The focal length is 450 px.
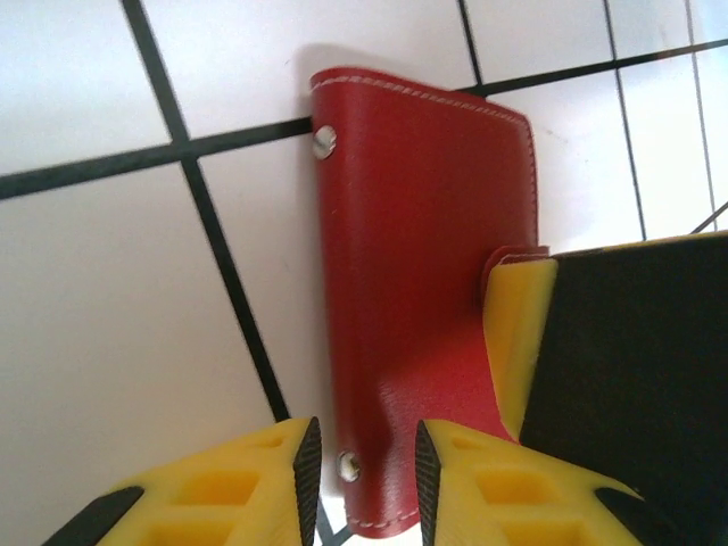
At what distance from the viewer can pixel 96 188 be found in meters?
0.08

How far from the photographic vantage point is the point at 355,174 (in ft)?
0.33

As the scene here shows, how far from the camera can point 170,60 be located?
0.296 feet

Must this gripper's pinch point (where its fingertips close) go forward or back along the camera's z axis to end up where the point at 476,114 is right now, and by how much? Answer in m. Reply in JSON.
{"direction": "forward", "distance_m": 0.028}

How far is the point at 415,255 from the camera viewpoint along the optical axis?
0.11 m

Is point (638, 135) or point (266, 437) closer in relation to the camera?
point (266, 437)

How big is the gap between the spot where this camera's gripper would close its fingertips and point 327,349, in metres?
0.03

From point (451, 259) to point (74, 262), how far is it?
0.08 metres

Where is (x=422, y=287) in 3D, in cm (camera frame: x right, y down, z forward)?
(1.5, 0.3, 11.1)

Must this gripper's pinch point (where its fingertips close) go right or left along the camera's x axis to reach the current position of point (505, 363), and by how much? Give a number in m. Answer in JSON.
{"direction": "right", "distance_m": 0.027}

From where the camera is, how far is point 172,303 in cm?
9.0

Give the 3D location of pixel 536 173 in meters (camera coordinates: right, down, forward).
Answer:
(0.056, -0.033, 0.144)

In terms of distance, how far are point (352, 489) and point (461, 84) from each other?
12.1cm

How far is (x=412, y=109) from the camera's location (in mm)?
108

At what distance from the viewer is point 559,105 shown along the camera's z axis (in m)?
0.17

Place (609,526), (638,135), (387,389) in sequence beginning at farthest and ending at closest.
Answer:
(638,135) > (387,389) > (609,526)

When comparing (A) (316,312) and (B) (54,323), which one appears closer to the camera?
(B) (54,323)

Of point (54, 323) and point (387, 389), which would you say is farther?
point (387, 389)

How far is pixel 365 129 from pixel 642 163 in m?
0.18

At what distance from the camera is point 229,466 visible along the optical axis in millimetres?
70

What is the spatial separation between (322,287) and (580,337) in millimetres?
60

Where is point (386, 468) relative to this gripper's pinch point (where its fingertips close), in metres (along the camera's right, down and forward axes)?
(0.004, 0.011, 0.012)

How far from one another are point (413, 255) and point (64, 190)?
2.87 inches

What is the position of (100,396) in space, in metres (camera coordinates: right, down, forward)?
(-0.049, 0.022, 0.083)

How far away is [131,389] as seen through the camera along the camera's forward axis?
0.09m

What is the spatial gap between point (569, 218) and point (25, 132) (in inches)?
6.79

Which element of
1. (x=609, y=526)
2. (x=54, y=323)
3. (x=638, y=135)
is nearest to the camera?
(x=609, y=526)
